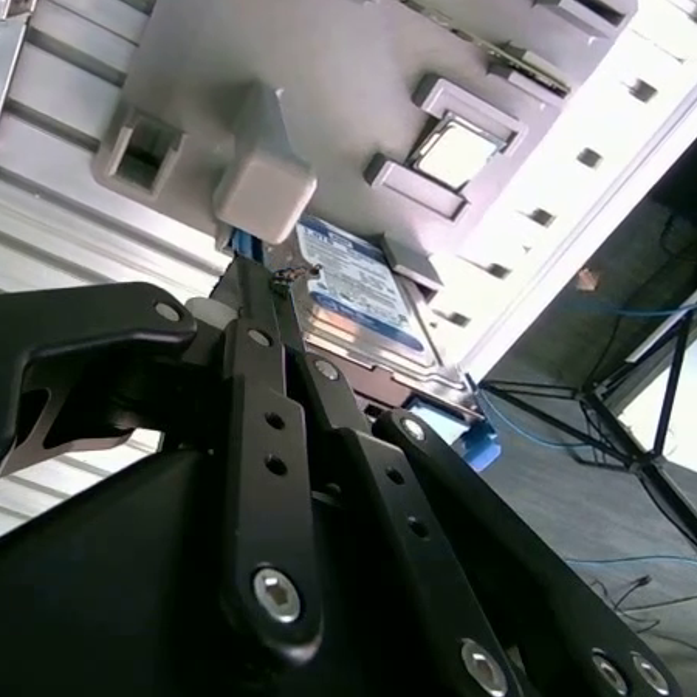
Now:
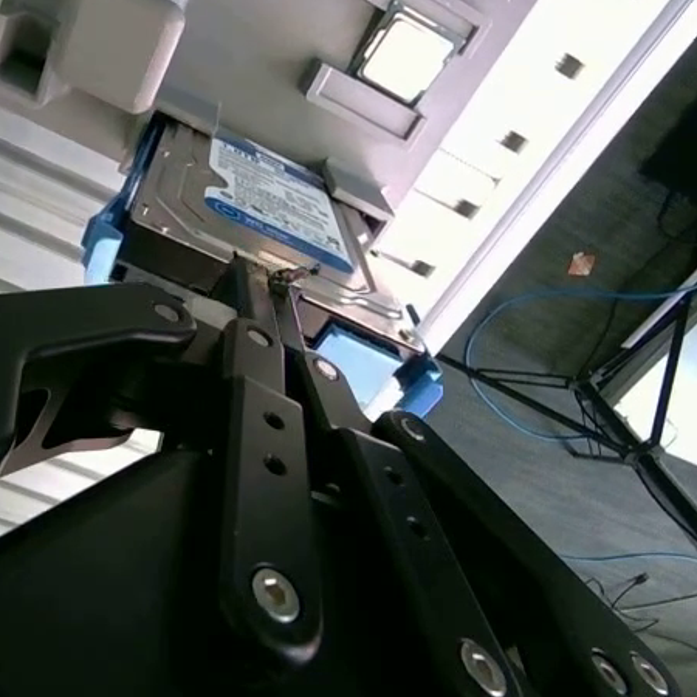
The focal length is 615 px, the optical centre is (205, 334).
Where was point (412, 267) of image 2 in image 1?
[450, 317]
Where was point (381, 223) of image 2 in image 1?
[433, 292]
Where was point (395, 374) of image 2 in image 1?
[463, 437]
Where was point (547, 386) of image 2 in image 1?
[553, 397]
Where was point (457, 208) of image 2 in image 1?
[490, 270]
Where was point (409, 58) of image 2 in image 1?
[458, 156]
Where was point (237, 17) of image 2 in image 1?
[315, 121]
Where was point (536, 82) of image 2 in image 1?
[562, 170]
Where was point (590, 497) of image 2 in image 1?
[595, 502]
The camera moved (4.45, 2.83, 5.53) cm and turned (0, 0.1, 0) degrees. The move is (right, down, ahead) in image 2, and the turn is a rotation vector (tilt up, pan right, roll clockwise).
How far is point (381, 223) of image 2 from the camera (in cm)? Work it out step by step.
In image 1: (433, 292)
Lens distortion: small
Without the rotation = (433, 292) rotated by (0, -0.1, 0) degrees = (432, 292)
Disparity in y = 292 − 223 = 69 px
Pixels from centre = 292 − 334 = -42 px
Depth = (focal length × move down − pixels from centre × move ahead) ÷ disparity = (615 × 2.83 − (-42) × 5.53) ÷ 69 = (1740.45 − (-232.26)) ÷ 69 = 1972.71 ÷ 69 = 28.6 cm
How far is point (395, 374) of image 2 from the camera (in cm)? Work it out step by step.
In image 1: (463, 437)
Lens distortion: small
Without the rotation = (463, 437) rotated by (0, -0.1, 0) degrees = (462, 437)
Disparity in x = 462 − 395 = 67 px
Pixels from centre = 462 − 205 = 257 px
Depth = (focal length × move right − pixels from centre × move ahead) ÷ disparity = (615 × 4.45 − 257 × 5.53) ÷ 67 = (2736.75 − 1421.21) ÷ 67 = 1315.54 ÷ 67 = 19.6 cm
